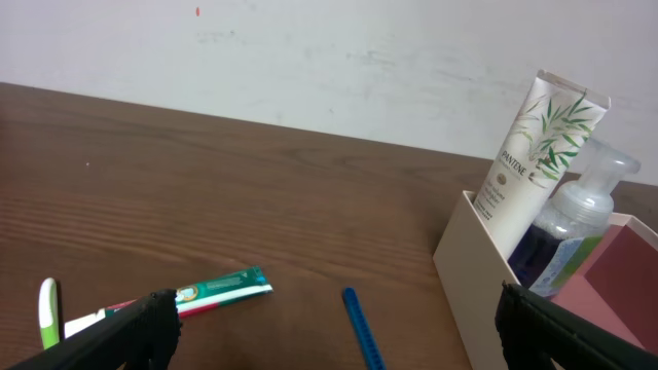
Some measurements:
Prompt: Would the test x > width / 2 evaluate to true for the tube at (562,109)? Return JSON.
Response: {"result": "yes"}

Prompt: If the robot shifts sideways to the camera's left, does it go toward or away from the bottle at (560,239)? Return JSON.
Response: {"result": "away from"}

Prompt: To drag the tube away from the centre of the photo, which way should it be pulled, left or right? Return JSON.
Response: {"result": "right"}

